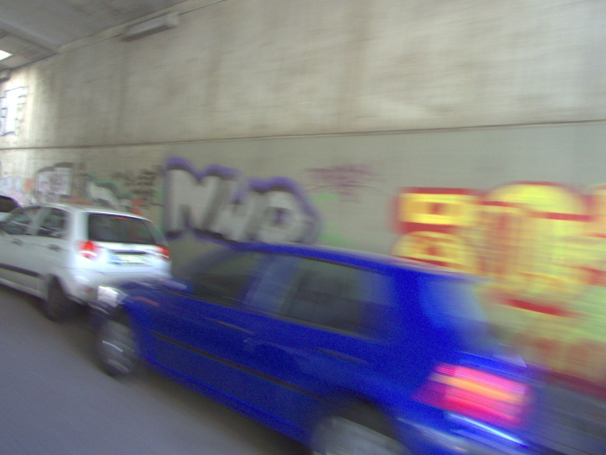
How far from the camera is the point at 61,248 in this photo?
16.3 feet

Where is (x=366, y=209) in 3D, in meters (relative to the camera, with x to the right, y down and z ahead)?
(0.80, -0.22, 4.66)

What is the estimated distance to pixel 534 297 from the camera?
11.5ft

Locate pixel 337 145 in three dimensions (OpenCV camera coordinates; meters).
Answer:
(0.47, -1.06, 4.99)

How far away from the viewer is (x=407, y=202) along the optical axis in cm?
434

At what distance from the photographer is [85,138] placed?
29.5 feet

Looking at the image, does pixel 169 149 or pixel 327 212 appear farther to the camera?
pixel 169 149

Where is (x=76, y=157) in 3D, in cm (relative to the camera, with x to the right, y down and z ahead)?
(-529, -157, 915)

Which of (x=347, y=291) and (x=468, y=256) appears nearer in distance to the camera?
(x=347, y=291)

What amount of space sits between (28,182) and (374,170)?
33.5 feet

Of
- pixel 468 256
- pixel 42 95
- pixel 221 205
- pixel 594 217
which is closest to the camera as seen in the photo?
pixel 594 217

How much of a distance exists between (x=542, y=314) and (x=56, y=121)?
11.2m

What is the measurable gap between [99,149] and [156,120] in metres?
2.04

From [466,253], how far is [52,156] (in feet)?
33.5

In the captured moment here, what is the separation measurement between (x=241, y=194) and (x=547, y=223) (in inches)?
163

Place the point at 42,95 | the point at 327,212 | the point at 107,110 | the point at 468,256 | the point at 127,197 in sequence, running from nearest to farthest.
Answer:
the point at 468,256 → the point at 327,212 → the point at 127,197 → the point at 107,110 → the point at 42,95

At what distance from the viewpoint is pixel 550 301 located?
11.4 feet

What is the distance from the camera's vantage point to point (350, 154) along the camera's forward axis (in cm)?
486

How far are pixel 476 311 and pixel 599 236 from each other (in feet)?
4.77

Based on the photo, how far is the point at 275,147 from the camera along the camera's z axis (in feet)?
18.3

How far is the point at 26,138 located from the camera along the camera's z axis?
10887mm

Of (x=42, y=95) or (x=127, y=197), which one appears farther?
(x=42, y=95)

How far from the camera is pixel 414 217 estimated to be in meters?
4.29
